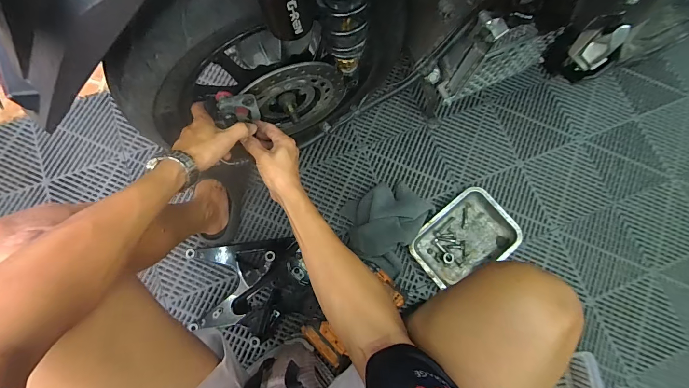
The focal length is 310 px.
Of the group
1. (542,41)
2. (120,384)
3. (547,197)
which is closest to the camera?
(120,384)

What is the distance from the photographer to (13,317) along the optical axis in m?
0.217

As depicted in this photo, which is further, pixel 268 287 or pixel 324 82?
pixel 268 287

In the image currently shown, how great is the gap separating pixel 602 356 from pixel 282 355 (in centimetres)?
78.5

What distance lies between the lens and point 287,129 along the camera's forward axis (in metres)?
0.642

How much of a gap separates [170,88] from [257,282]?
1.557 feet

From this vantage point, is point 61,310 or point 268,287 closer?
point 61,310

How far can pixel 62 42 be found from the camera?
28.8 cm

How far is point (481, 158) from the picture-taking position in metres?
0.869

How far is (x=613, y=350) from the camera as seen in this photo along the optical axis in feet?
2.515

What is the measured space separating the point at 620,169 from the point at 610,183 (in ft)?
0.190

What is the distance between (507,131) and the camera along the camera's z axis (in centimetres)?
88.8

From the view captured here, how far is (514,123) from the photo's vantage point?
2.920 feet

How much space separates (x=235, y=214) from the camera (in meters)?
0.791

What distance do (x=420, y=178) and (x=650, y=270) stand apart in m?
0.611

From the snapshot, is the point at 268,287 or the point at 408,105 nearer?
the point at 268,287

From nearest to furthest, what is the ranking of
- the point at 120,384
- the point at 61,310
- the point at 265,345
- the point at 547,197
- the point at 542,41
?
the point at 61,310 → the point at 120,384 → the point at 542,41 → the point at 265,345 → the point at 547,197

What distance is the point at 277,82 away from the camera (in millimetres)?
483

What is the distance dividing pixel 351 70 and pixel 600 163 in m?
0.835

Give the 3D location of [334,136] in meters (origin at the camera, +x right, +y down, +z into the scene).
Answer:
(-0.028, -0.158, 0.855)

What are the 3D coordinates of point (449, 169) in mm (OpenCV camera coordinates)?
(291, -67, 861)

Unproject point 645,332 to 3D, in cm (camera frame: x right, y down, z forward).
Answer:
(72.3, 33.3, 74.9)

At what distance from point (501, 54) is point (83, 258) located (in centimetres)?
58.7
